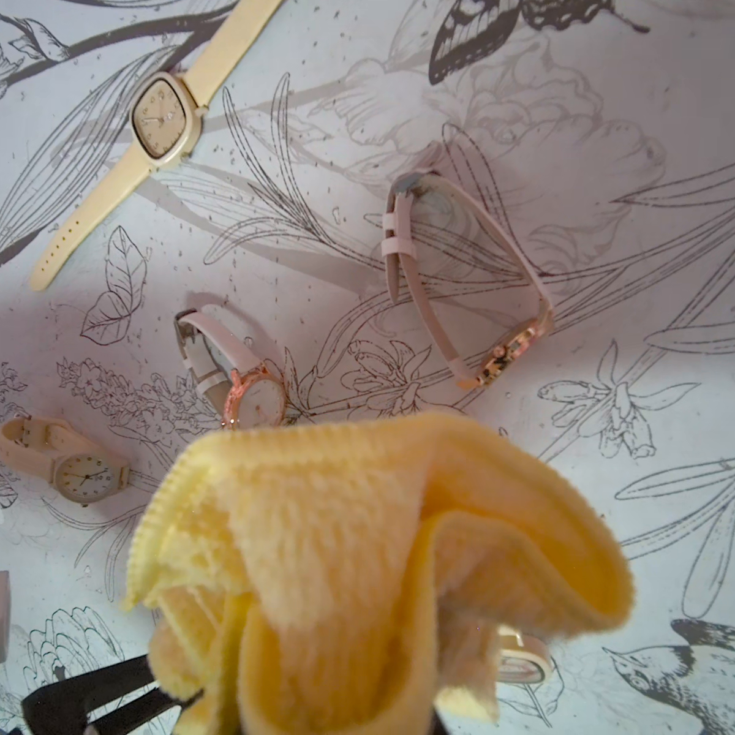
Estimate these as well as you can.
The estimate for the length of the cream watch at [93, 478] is 8.0 cm.
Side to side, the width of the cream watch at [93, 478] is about 3.2 cm.
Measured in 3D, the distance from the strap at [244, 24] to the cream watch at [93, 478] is 22.3 cm.
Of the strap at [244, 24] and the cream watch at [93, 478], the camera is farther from the cream watch.
